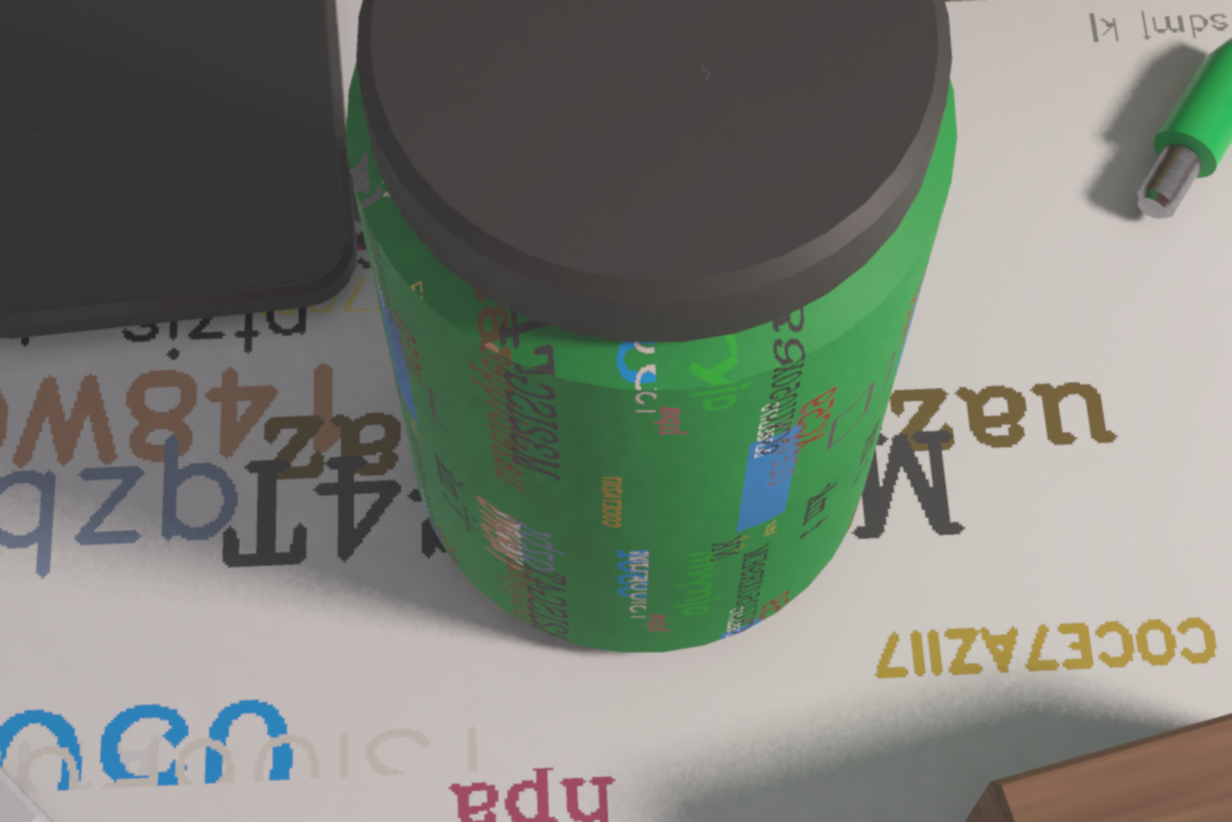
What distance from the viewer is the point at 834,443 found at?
315mm

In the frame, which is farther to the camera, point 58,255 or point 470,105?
point 58,255

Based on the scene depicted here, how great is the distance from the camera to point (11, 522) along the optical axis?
1.273 ft

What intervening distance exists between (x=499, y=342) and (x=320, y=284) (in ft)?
0.433

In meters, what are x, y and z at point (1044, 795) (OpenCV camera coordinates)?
(0.064, 0.057, 0.320)

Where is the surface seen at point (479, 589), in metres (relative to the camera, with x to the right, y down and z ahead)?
(-0.024, 0.031, 0.376)

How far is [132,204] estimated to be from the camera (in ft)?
1.329

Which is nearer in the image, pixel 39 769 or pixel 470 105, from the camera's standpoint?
pixel 470 105

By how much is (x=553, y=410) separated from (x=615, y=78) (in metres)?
0.045

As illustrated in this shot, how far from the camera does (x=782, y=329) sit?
10.74 inches

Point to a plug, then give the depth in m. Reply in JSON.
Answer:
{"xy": [1191, 137], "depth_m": 0.407}

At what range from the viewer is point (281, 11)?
42.3cm

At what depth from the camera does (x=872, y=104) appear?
0.876ft

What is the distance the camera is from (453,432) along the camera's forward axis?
0.313 m

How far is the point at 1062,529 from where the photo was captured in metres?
0.388

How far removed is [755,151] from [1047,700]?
0.491 feet

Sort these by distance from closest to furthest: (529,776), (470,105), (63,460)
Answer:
(470,105)
(529,776)
(63,460)

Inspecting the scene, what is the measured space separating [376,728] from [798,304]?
0.459 ft
